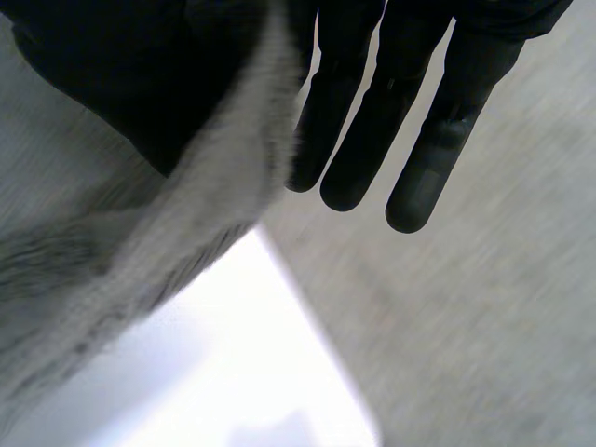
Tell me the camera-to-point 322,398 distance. Looks like 25.7 in.
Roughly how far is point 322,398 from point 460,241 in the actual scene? Around 14.7 in.
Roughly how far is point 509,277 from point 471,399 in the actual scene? Around 9.7 in, point to point.
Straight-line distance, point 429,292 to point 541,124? ~13.5 in
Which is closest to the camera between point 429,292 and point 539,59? Point 539,59 is nearer.
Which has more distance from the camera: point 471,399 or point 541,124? It's point 471,399.
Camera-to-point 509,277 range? Maybe 24.8 in.
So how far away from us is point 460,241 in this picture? Looks like 25.9 in.
